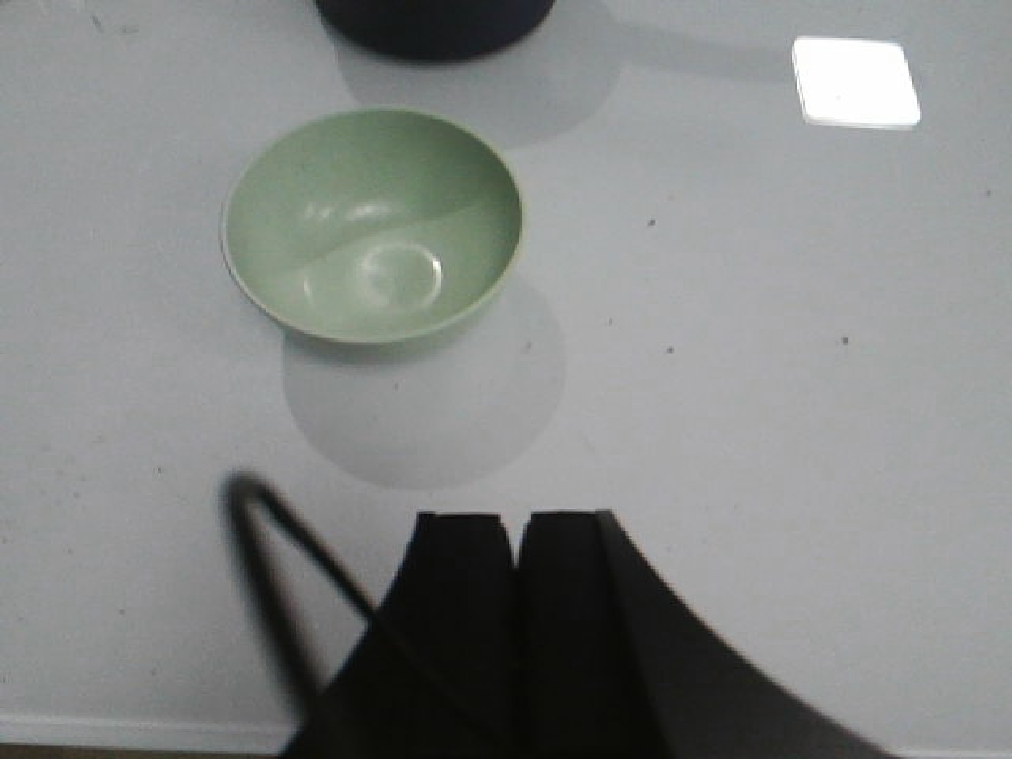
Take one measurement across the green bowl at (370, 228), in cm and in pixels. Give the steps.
Physical size ≈ 13.3 cm
Opposite edges: (223, 226), (521, 226)
Size in the image = 521 − 223 = 298 px
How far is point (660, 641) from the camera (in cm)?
8.3
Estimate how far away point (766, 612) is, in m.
0.32
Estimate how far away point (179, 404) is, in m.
0.36
